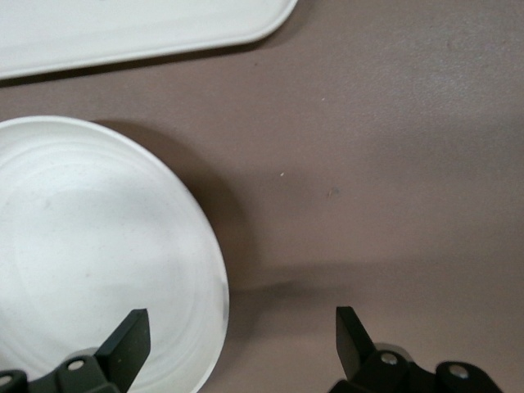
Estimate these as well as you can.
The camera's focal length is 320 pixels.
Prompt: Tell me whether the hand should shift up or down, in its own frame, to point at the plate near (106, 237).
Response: It's up in the gripper's frame.

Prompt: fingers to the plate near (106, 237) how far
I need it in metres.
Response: It measures 0.103 m.

